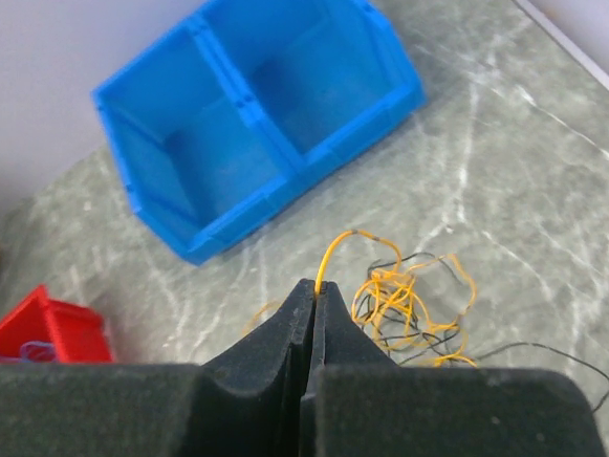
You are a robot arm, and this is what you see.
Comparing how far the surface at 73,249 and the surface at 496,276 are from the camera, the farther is the surface at 73,249.
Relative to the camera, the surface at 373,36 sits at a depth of 44.9 cm.
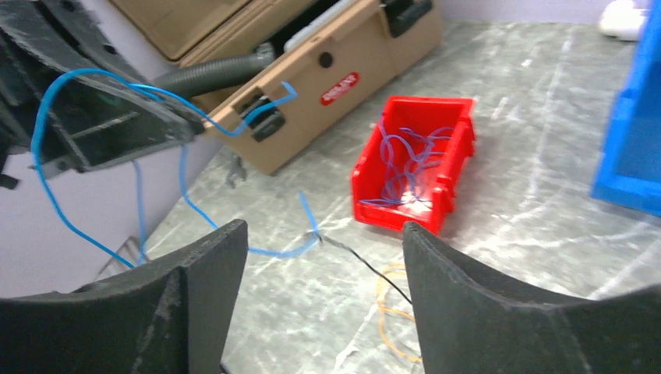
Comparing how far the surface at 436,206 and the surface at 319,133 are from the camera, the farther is the surface at 319,133.
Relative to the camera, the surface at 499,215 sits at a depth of 41.4 cm.
